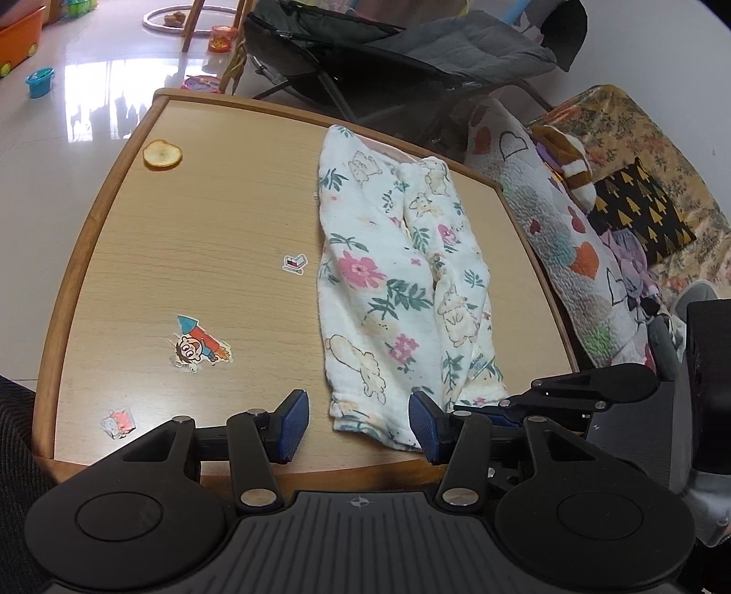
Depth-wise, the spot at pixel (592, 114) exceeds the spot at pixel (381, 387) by 34.0 inches.
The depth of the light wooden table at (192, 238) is 8.4 inches.
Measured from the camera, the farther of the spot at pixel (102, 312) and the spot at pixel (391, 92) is the spot at pixel (391, 92).
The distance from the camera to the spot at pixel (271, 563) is 1.7 inches.
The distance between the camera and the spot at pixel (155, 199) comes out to 8.4 inches.
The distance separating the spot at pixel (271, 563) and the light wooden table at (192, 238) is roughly 8.6 inches.
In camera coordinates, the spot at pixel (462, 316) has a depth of 9.4 inches.
